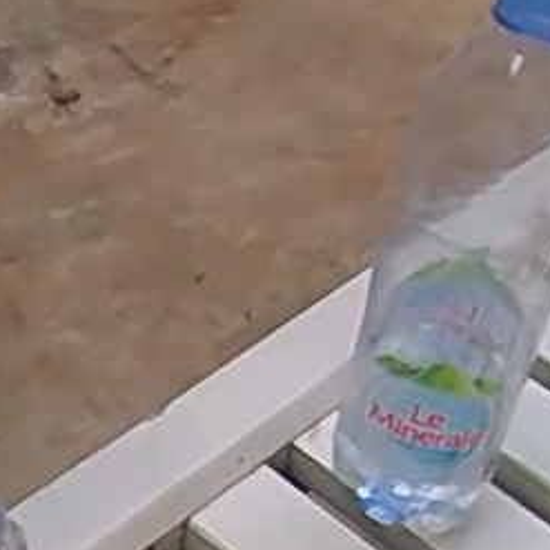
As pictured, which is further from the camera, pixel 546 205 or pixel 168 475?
pixel 168 475

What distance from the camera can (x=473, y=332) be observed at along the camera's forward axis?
0.53 meters

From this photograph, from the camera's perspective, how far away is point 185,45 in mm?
1585

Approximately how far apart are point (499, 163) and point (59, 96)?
3.511ft

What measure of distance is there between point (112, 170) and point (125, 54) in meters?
0.20

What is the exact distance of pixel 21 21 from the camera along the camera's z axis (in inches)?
61.89

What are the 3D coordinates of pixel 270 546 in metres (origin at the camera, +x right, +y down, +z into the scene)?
(-0.002, 0.112, 0.519)

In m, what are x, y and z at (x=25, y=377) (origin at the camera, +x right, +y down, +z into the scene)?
(-0.226, 0.092, 1.135)

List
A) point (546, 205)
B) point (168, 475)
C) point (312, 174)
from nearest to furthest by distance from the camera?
point (546, 205) < point (168, 475) < point (312, 174)

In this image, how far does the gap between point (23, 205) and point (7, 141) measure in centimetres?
15.4

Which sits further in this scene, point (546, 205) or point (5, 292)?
point (5, 292)

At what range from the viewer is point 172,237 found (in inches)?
51.48

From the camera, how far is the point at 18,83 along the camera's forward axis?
4.842 ft

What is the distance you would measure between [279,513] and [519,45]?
0.757ft

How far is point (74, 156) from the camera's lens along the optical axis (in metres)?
1.41

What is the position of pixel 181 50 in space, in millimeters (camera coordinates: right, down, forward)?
(-116, -275, 1580)

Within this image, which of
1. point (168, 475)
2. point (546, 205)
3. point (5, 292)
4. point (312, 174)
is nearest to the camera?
point (546, 205)

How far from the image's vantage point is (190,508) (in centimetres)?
52.0

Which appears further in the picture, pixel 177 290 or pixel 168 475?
pixel 177 290

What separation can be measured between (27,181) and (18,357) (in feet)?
0.75

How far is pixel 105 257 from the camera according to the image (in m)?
1.27

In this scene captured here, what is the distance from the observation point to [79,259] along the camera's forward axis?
1.23 meters
